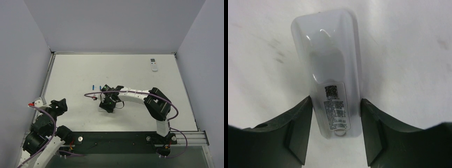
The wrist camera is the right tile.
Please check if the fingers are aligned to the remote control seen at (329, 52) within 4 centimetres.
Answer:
no
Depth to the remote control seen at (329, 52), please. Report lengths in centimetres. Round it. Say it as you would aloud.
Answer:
eleven centimetres
